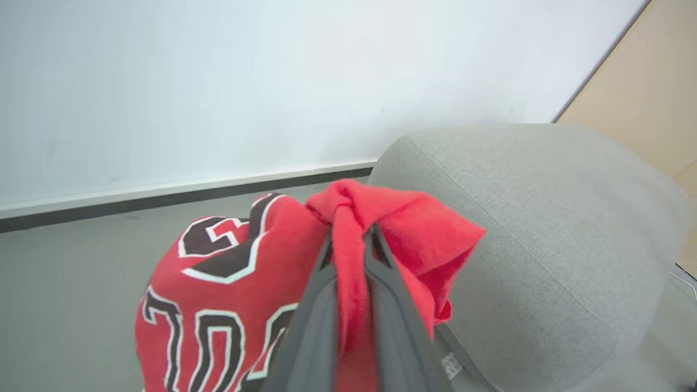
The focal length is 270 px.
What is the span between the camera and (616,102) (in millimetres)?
1222

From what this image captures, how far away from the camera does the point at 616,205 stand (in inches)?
20.25

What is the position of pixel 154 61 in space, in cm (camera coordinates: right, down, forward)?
(-34.5, -26.0, 45.4)

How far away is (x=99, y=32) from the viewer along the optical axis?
0.390 meters

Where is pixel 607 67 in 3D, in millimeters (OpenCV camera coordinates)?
(1256, -684, 1217)

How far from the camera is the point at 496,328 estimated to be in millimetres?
440

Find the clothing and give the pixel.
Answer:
[233,288]

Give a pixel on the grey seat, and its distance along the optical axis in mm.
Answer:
(544,218), 445 mm

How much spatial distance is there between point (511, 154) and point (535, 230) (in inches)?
8.15

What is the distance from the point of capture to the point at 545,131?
2.392 feet

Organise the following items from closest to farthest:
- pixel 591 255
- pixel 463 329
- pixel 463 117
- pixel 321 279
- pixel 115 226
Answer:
pixel 321 279
pixel 591 255
pixel 463 329
pixel 115 226
pixel 463 117

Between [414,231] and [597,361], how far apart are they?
0.460 meters

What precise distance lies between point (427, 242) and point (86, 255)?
28.47 inches

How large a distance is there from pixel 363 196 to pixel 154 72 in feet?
1.857

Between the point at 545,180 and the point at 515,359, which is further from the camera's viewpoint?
the point at 545,180

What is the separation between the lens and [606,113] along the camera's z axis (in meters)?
1.264

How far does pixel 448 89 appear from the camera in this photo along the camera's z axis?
2.864ft

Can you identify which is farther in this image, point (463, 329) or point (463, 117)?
point (463, 117)

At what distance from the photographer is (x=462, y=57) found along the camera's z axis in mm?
801
